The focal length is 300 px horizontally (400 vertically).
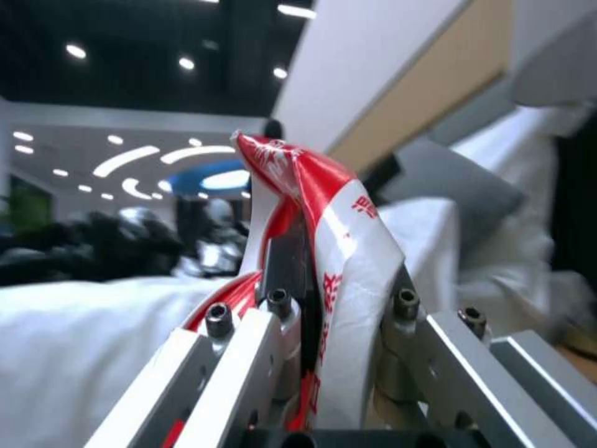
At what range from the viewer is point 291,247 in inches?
4.47
